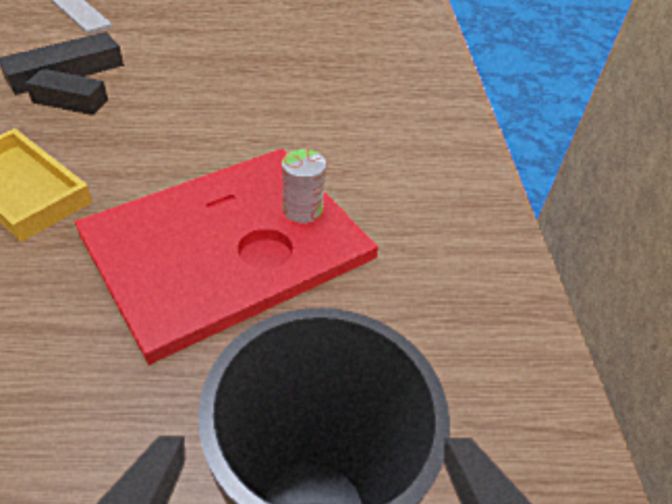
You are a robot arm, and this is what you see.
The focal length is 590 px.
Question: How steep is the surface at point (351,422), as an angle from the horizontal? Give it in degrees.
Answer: 80

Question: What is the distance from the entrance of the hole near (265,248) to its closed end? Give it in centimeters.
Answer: 1.1

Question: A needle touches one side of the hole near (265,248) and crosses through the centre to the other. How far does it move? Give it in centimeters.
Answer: 3.7

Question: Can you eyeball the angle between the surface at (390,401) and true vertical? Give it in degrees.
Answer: 7

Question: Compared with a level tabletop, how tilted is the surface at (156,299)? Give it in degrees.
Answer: 0

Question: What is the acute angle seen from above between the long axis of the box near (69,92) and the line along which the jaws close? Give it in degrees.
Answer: 16

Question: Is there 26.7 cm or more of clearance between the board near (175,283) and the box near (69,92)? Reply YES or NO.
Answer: NO.

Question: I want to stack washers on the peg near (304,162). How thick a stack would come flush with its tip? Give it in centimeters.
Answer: 4.1

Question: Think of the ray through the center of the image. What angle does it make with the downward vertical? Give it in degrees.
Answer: 44

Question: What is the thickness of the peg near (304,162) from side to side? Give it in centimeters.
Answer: 2.9

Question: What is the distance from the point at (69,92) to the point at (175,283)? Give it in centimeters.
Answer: 23.5

